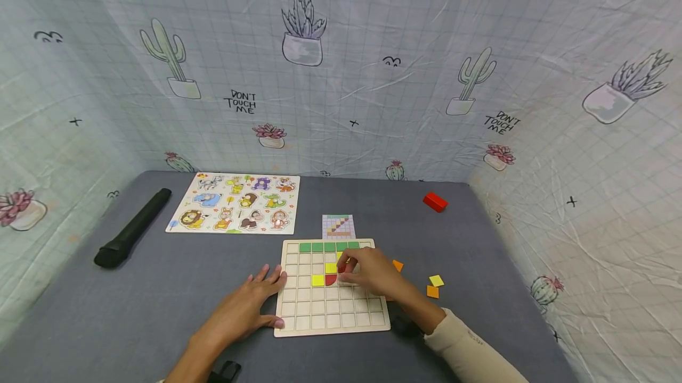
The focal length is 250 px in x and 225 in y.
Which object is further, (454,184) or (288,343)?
(454,184)

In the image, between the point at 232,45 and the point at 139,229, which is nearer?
the point at 232,45

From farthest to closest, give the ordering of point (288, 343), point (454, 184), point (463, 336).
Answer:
point (454, 184), point (288, 343), point (463, 336)

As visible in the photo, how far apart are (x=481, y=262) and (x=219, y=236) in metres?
0.64

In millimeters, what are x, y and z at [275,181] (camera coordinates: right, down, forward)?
(-202, -38, 743)

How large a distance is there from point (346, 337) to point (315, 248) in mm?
214

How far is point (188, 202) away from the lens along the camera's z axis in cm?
66.0

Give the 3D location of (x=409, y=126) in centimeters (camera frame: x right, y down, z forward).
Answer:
(17.0, -19.2, 64.5)

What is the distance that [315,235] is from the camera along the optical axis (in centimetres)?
62.6

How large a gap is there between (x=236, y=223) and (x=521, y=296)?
69.5 centimetres

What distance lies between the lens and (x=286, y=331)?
1.532 feet

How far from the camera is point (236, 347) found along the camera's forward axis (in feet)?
1.45

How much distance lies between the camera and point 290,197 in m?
0.71

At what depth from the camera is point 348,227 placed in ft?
2.15

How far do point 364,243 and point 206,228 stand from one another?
38.9 cm

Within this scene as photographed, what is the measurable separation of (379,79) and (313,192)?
0.38m

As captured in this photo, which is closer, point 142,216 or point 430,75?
point 430,75

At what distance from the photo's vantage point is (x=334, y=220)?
0.67 metres

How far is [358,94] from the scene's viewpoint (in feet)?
1.88

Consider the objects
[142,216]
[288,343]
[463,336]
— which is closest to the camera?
[463,336]

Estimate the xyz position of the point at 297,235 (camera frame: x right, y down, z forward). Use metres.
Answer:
(-0.114, 0.115, 0.622)

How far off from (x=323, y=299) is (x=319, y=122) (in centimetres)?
45.0

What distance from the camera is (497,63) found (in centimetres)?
52.7
